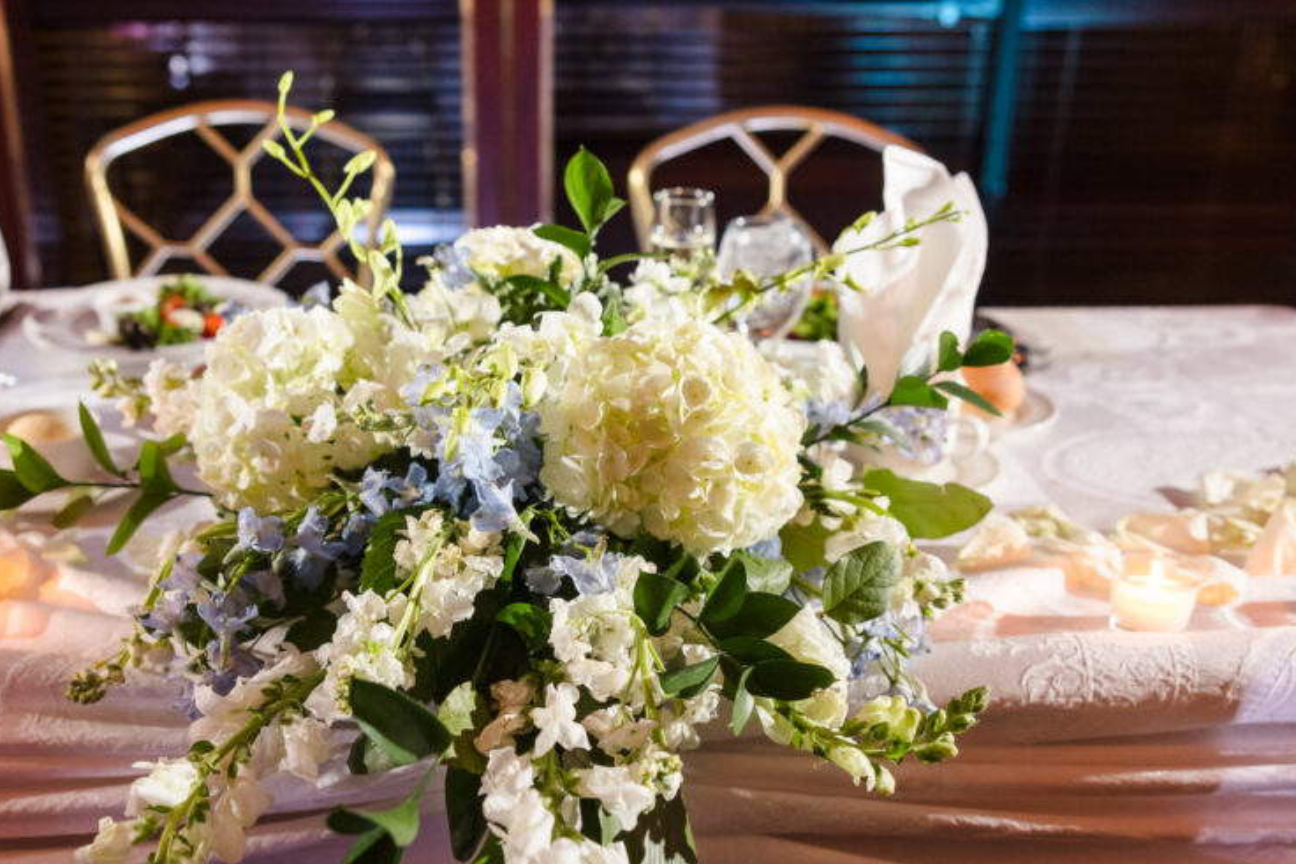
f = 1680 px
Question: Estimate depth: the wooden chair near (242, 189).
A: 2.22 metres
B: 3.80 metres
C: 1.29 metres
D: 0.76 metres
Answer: A: 2.22 metres

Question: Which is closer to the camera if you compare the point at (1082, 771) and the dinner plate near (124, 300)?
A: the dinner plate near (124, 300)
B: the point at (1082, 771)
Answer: B: the point at (1082, 771)

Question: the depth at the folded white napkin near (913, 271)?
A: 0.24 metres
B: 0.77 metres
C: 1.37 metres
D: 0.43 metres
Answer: C: 1.37 metres

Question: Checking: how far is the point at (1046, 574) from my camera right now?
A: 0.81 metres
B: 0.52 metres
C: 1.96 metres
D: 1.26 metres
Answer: D: 1.26 metres

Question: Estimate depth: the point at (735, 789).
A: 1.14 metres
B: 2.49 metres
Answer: A: 1.14 metres

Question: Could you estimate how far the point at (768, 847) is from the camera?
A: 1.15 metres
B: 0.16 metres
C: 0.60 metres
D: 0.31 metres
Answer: A: 1.15 metres

